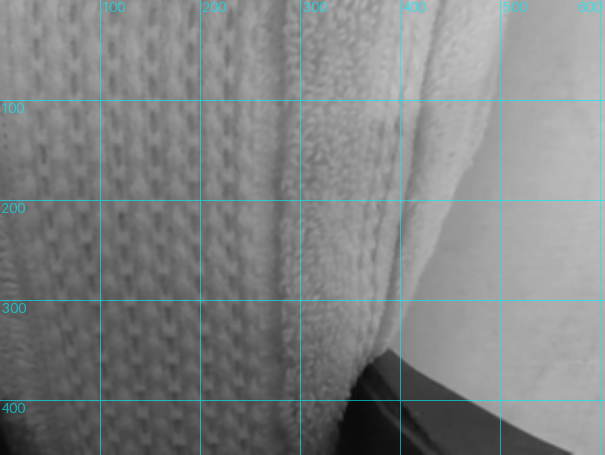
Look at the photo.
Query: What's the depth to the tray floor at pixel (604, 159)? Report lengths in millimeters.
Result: 185
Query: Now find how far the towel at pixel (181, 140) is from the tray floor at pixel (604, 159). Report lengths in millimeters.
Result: 138
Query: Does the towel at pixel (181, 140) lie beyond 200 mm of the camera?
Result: No
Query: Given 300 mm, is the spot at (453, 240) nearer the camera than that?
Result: Yes
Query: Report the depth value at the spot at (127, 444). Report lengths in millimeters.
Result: 88
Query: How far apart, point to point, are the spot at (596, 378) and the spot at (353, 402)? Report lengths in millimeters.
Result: 141
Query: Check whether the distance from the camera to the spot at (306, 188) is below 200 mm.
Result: Yes
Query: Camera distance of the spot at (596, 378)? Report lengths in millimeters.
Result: 218
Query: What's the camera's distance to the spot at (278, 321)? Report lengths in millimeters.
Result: 86
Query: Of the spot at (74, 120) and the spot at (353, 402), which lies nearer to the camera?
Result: spot at (74, 120)
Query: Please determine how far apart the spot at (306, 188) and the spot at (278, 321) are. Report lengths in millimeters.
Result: 16
